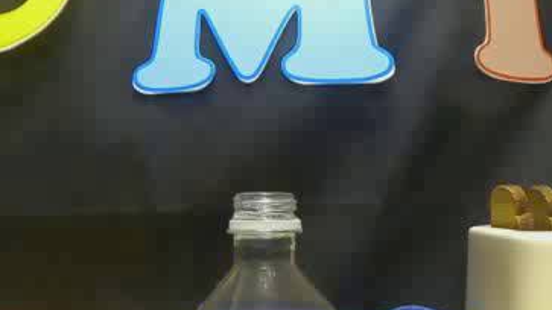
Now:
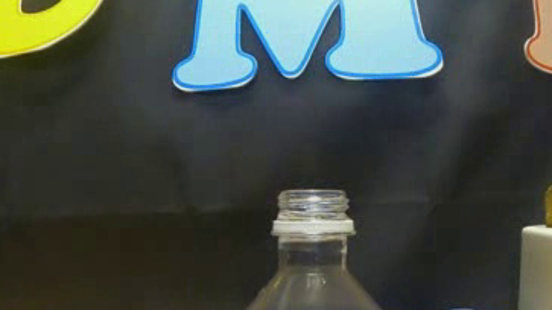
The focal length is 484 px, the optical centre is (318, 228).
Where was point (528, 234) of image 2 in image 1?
[474, 234]
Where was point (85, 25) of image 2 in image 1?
[49, 27]
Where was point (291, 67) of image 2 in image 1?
[248, 72]
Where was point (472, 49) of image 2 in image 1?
[424, 55]
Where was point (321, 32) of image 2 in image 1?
[278, 37]
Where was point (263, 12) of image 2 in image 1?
[222, 17]
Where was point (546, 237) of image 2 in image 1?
[491, 237]
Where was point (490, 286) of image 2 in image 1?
[436, 283]
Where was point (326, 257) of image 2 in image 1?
[277, 253]
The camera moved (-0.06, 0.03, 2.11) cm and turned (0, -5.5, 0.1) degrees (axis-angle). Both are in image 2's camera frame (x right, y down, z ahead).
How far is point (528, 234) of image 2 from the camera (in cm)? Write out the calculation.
In image 1: (474, 234)
Lens distortion: too large to triangulate
Estimated depth ≈ 50.3 cm
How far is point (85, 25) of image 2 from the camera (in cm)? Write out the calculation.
In image 1: (49, 27)
Lens distortion: too large to triangulate
Estimated depth ≈ 58.8 cm
